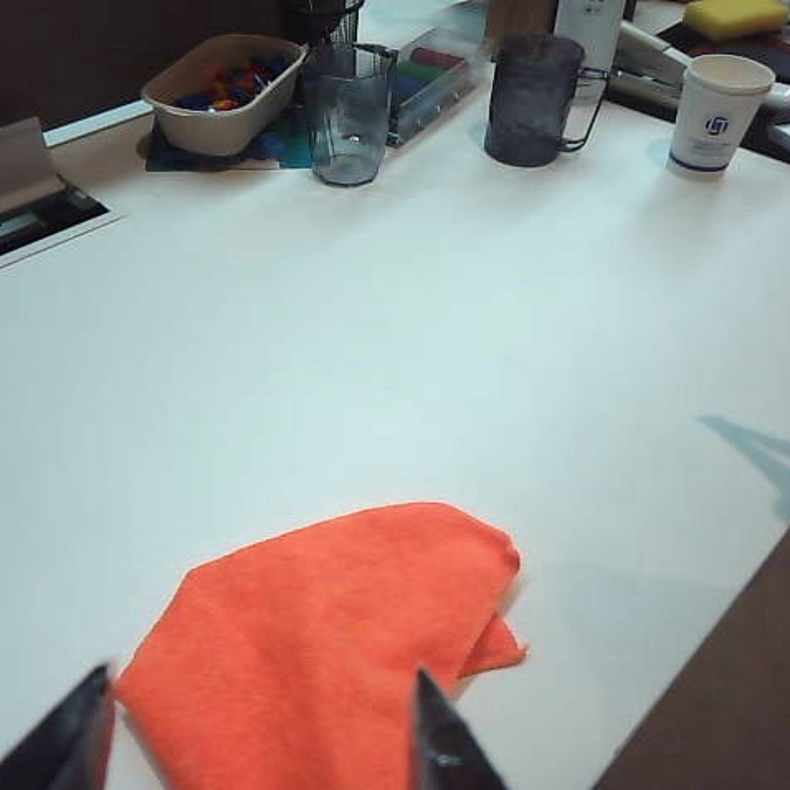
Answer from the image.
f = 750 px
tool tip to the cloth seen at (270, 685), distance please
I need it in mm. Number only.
271

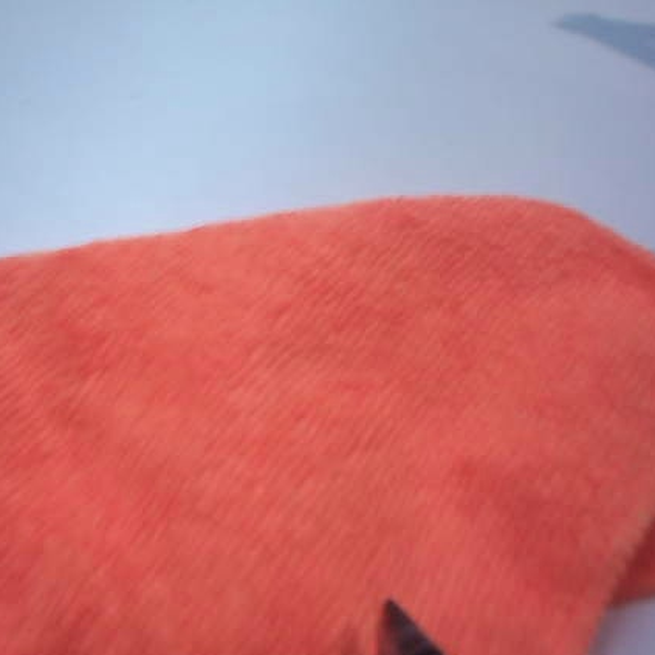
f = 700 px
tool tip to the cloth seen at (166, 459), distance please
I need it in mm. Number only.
48

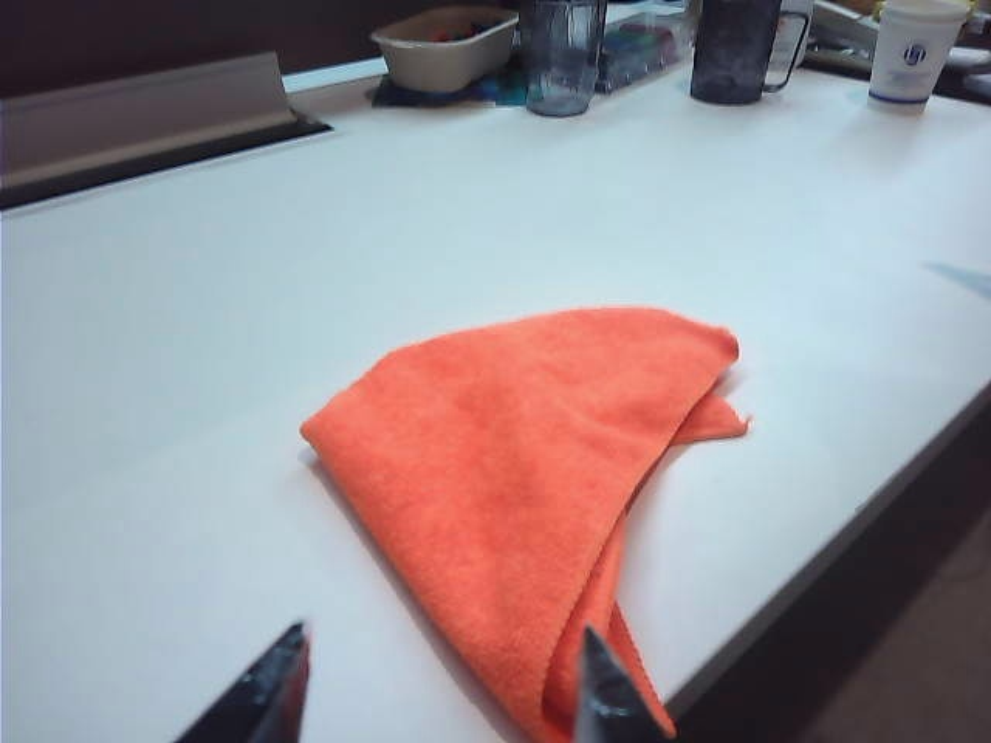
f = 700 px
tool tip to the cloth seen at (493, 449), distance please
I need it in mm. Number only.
187

